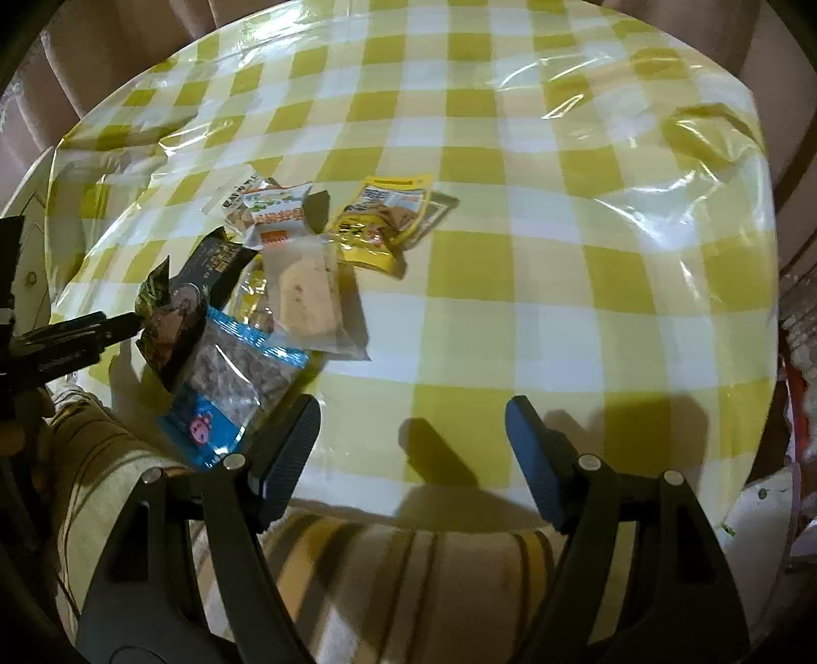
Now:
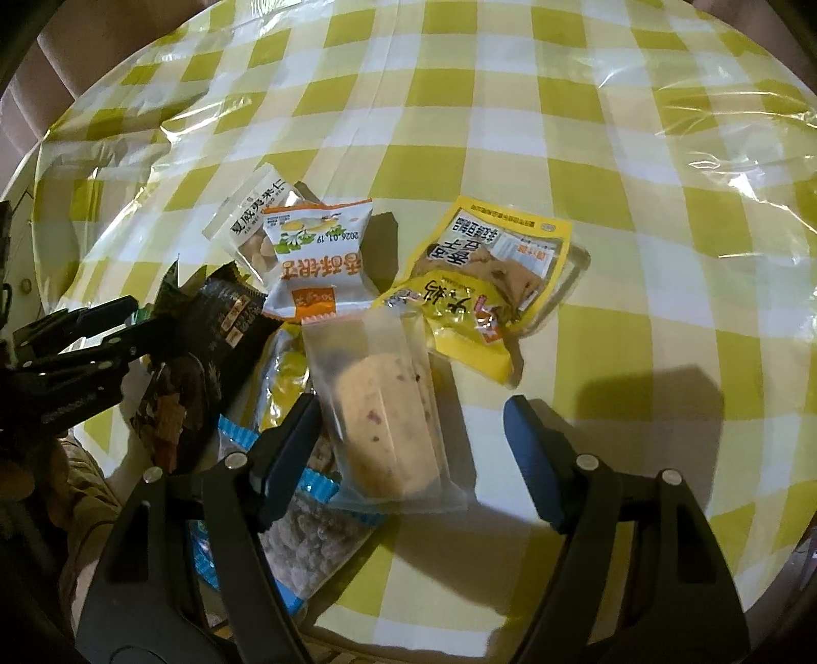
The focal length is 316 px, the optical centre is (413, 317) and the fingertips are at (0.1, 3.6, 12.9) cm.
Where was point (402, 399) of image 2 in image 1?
[316, 281]
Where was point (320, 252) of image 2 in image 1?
[278, 208]
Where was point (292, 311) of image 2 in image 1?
[261, 247]
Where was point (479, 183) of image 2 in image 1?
[389, 168]
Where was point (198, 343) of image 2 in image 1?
[196, 276]
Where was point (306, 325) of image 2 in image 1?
[267, 248]
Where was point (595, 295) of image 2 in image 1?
[462, 223]
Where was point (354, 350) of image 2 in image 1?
[292, 259]
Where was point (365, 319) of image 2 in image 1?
[300, 243]
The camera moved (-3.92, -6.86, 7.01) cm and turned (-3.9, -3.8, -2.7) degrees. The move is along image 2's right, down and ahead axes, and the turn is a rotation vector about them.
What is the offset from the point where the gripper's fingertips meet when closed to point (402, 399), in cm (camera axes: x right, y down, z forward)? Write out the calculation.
Match in image 1: (316, 281)
Lens distortion: small
Corrected for the turn = (316, 281) rotated by (3.9, 3.8, 2.7) degrees = (340, 256)
Parallax in y = 256 - 399 = -143 px
Pixels from centre = 256 - 317 = -61 px
Depth = (focal length * move down - pixels from centre * move ahead) / parallax = (316 * (-6.86) - (-61) * 7.01) / (-143) = (-2167.76 - (-427.61)) / (-143) = -1740.15 / (-143) = 12.2 cm
Right of the camera = (x - centre x) * depth / focal length = (402 - 413) * 12.2 / 316 = -0.4 cm
Down from the camera = (y - centre y) * depth / focal length = (399 - 317) * 12.2 / 316 = 3.2 cm
Offset = (right, down, depth) - fingertips = (-0.4, 3.2, 12.2) - (0.1, 3.6, 12.9) = (-0.5, -0.4, -0.7) cm
Between the fingers? yes
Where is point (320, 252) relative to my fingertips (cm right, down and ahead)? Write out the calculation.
Match in image 1: (278, 208)
Lens distortion: too large to triangulate
Depth: about 13.7 cm
Right of the camera: about -4.2 cm
Down from the camera: about -3.0 cm
Offset = (right, down, depth) - fingertips = (-4.2, -3.0, 13.7) - (0.1, 3.6, 12.9) = (-4.3, -6.6, 0.8) cm
Between the fingers? no
